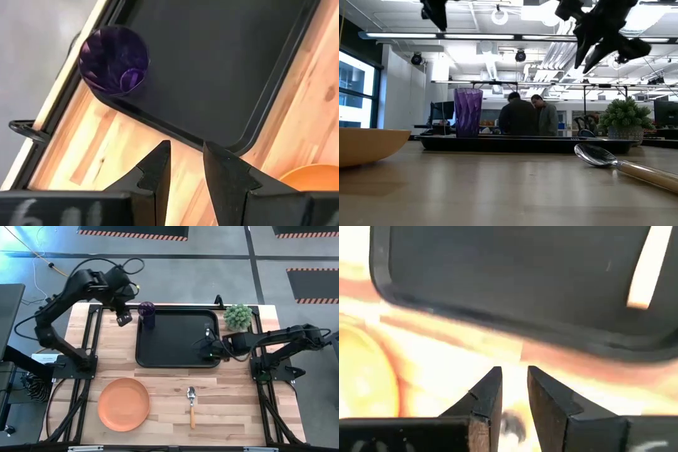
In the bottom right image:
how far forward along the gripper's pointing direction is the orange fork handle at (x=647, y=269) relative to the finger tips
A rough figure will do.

about 0.11 m

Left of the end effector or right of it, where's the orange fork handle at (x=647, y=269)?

right

